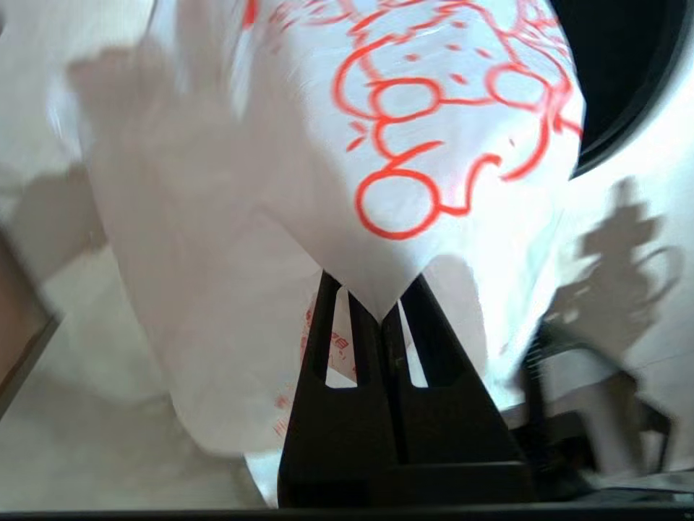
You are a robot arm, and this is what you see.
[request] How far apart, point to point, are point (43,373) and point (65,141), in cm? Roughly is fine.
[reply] 35 cm.
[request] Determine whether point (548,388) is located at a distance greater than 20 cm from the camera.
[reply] Yes.
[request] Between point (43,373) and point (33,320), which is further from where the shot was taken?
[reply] Point (43,373).
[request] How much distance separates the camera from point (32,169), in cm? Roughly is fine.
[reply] 55 cm.
